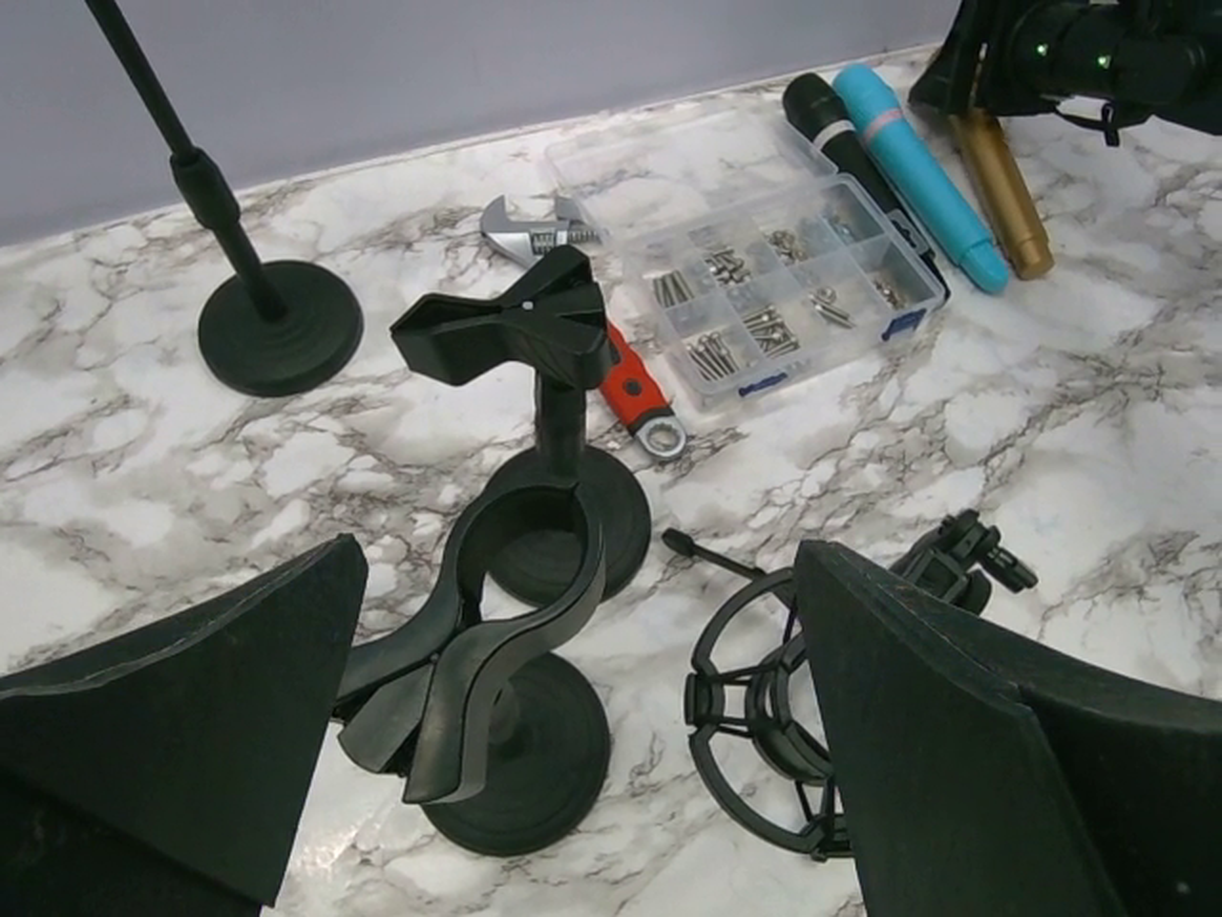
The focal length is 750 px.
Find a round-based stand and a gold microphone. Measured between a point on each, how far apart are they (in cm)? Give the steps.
Round-based stand: pixel (260, 358), depth ≈ 49.9 cm
Gold microphone: pixel (986, 153), depth ≈ 59.7 cm
Difference in the image plane ≈ 56.6 cm
Depth difference = 59.7 − 49.9 = 9.8 cm
Straight-line distance = √(difference in the image plane² + depth difference²) = √(56.6² + 9.8²) = 57.4 cm
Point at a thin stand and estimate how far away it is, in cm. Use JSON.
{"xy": [281, 325], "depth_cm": 50.9}
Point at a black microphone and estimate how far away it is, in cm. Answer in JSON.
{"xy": [812, 104], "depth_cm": 61.2}
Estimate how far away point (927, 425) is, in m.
0.52
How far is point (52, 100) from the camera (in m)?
0.49
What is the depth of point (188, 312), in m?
0.53
